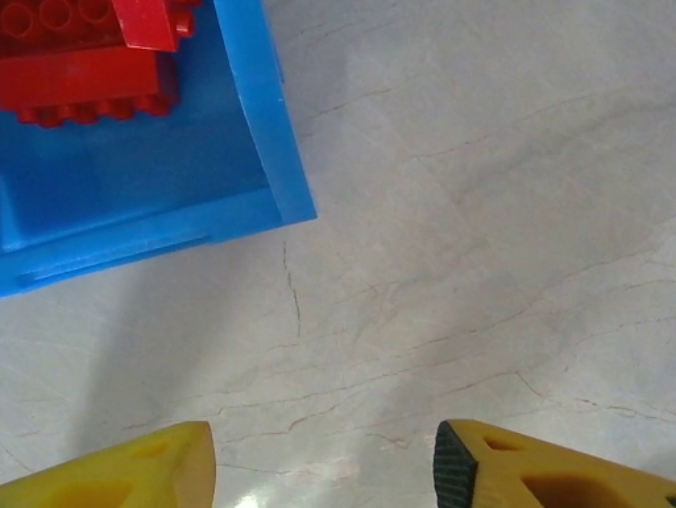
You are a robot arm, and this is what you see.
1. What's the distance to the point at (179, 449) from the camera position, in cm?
Its depth is about 7.7 centimeters.
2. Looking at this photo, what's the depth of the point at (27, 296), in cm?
It's about 23.9 centimeters away.
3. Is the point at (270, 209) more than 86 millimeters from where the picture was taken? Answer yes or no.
yes
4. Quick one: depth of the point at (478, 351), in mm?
I'd say 248 millimeters.
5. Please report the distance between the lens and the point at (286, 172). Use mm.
170 millimeters from the camera.
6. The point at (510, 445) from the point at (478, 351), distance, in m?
Close to 0.173 meters.
